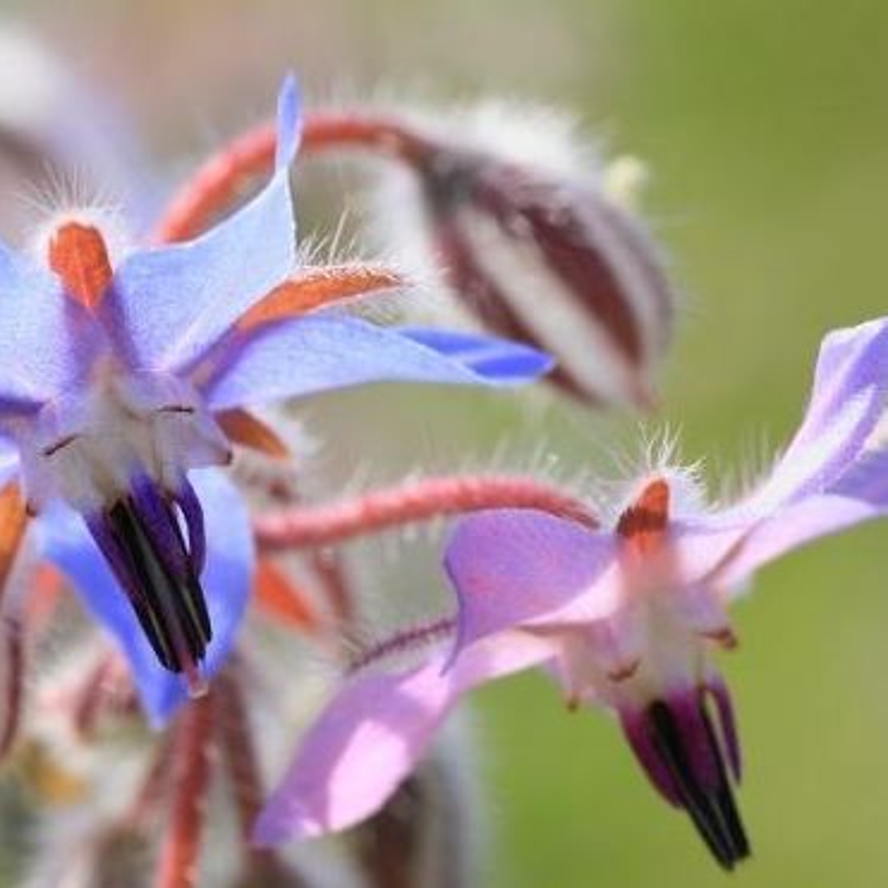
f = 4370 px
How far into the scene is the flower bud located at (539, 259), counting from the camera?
13.8 centimeters
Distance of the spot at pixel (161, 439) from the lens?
12.0 centimeters
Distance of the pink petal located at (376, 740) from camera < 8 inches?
yep
